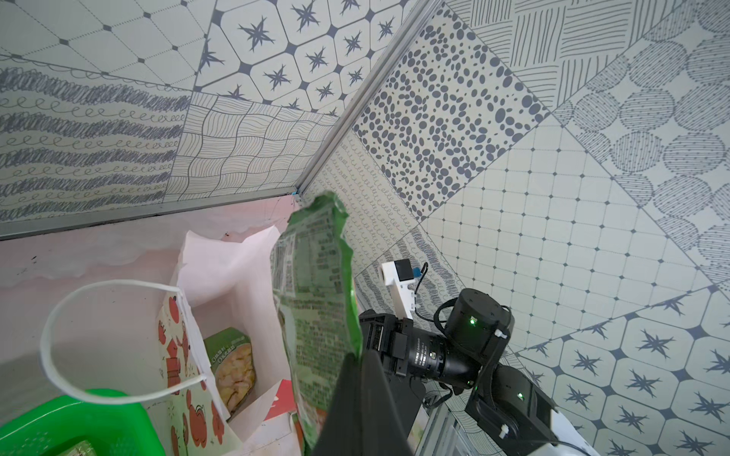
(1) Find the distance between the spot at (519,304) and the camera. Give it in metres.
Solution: 0.56 metres
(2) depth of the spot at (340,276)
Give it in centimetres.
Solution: 9 centimetres
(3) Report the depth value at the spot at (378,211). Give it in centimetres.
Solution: 73 centimetres
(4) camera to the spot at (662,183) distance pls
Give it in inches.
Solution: 16 inches
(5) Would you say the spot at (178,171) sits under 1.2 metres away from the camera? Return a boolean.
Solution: true
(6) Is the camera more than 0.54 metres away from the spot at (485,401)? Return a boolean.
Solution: false
